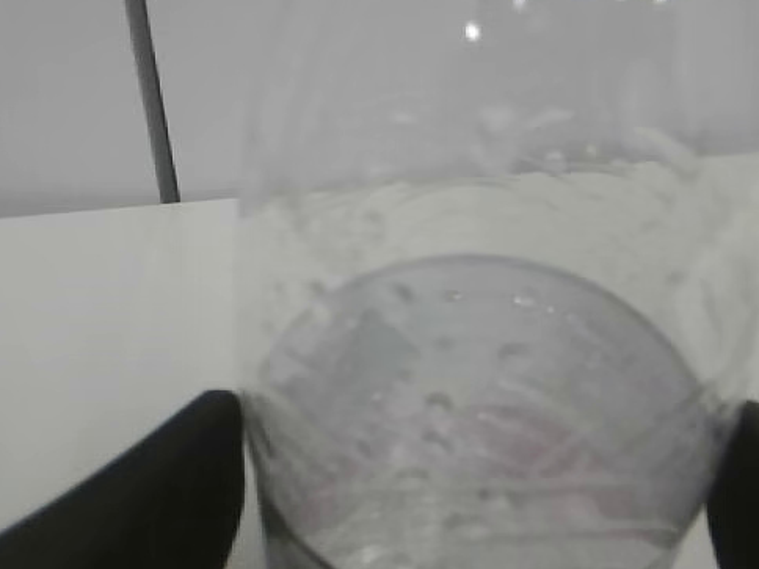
> Left or right of the gripper: the bottle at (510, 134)?
right
> How far is the bottle beyond where the jaws currently end, along the gripper axis, in cm?
27.8
